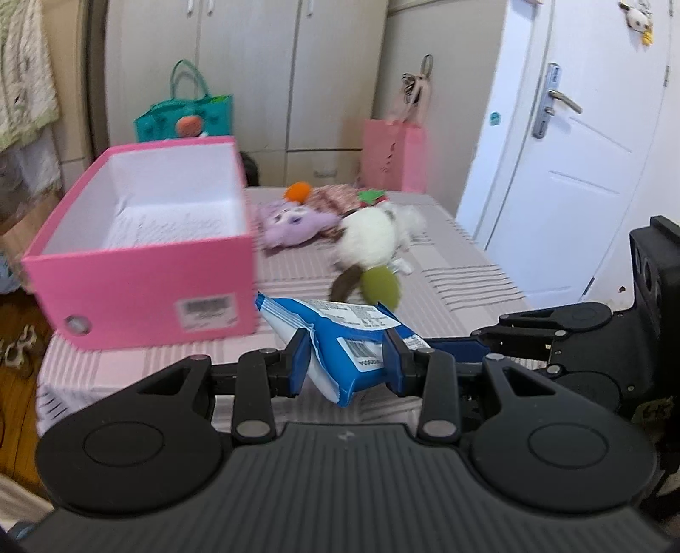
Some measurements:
Depth estimate for pixel (366, 226), please. Answer: In camera coordinates, pixel (366, 226) has a depth of 35.6cm.
Tell me the distance from the viewpoint to the purple plush at pixel (293, 223). Answer: From where the picture was taken, the purple plush at pixel (293, 223) is about 39.4cm away.
More than 120cm between the camera and the pink paper bag at pixel (393, 155)? Answer: no
Can you tell me which is farther away, the white door at pixel (587, 149) or the open pink box at pixel (140, 251)? Answer: In terms of distance to the camera, between the white door at pixel (587, 149) and the open pink box at pixel (140, 251) the larger belongs to the white door.
depth from camera for pixel (138, 343) Answer: In this image, the depth of pixel (138, 343) is roughly 23.9cm.
Distance from camera to the orange ball at pixel (298, 192): does it exceed 20cm? Answer: yes
Which of pixel (252, 57) or the white plush at pixel (374, 238) is the shorter distance from the camera? Answer: Looking at pixel (252, 57) and the white plush at pixel (374, 238), what sits nearer the lens is the white plush at pixel (374, 238).
